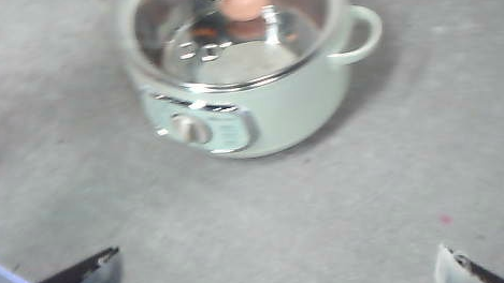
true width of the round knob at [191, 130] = 3.4 cm.
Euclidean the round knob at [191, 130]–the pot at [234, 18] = 17.5 cm.
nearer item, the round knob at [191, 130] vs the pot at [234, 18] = The round knob.
